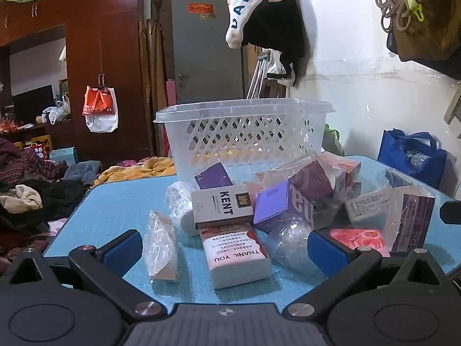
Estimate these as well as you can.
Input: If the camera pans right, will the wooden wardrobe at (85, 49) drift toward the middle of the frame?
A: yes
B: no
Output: B
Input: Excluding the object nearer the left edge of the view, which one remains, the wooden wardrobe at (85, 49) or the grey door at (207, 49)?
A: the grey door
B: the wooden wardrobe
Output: A
